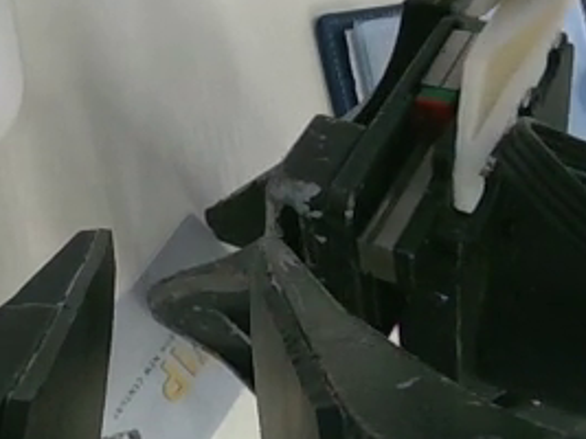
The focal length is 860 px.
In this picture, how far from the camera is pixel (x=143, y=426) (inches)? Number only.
10.4

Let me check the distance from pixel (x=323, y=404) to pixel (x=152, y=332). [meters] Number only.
0.193

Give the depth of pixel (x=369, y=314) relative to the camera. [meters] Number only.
0.174

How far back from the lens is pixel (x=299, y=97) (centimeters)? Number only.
31.1

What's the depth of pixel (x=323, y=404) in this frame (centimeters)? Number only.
8.1

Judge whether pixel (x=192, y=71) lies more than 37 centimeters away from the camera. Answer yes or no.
no

